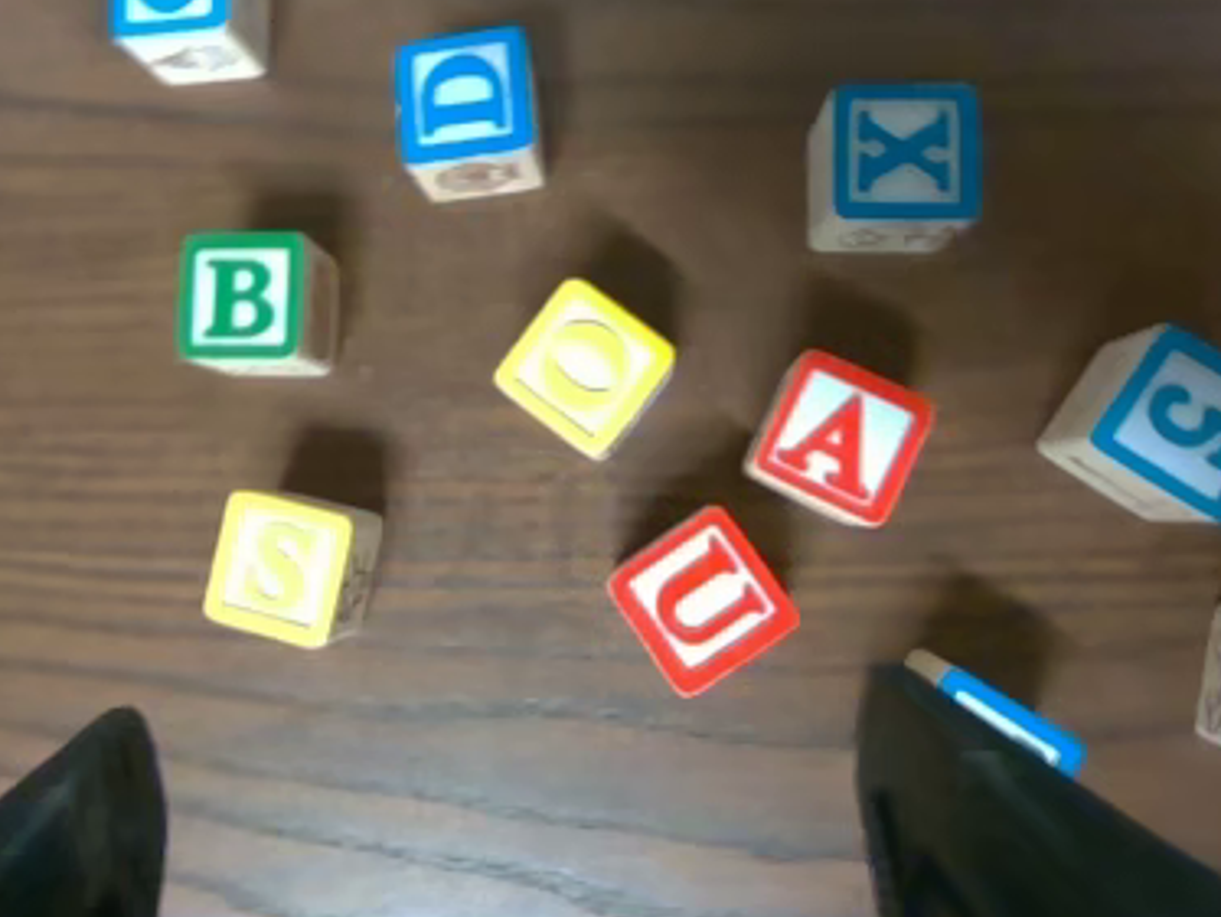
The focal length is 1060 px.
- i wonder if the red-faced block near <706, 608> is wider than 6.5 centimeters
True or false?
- False
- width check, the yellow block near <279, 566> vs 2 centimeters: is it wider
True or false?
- True
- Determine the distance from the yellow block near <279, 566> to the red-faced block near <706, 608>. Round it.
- Around 9 centimeters.
